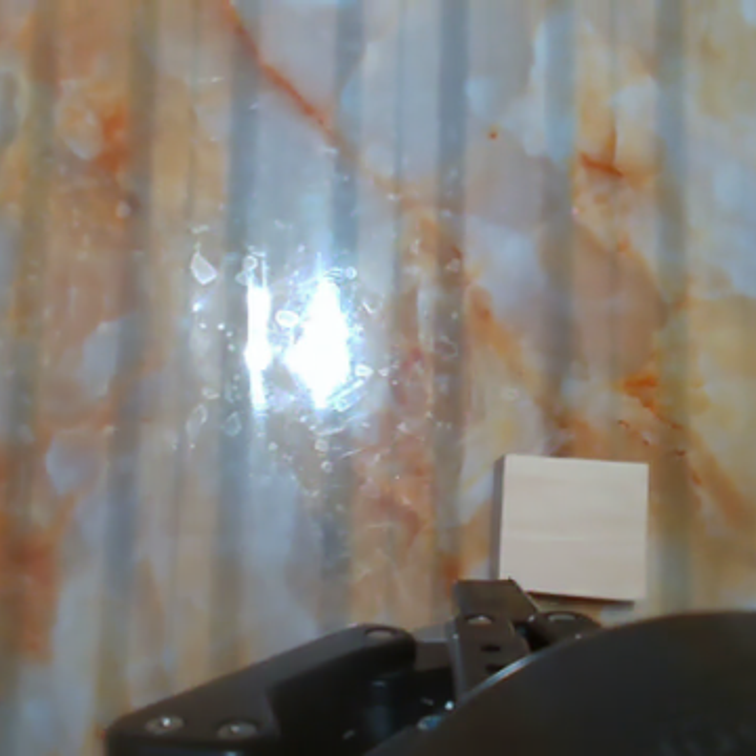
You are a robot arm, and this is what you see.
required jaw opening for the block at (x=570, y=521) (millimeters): 53
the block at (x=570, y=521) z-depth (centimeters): 34.0
